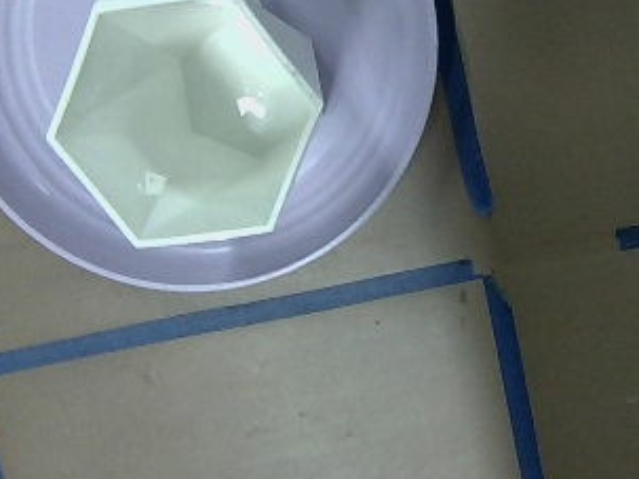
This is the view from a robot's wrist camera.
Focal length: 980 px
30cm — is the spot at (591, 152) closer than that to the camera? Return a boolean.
false

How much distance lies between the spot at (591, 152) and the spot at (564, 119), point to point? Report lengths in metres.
0.019m or so.

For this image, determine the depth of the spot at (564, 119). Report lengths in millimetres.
About 403mm.

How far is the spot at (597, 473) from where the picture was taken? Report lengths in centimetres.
Its depth is about 44.3cm.

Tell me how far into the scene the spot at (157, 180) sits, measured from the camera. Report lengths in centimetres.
Depth: 36.2cm.

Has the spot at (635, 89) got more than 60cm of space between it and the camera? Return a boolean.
false

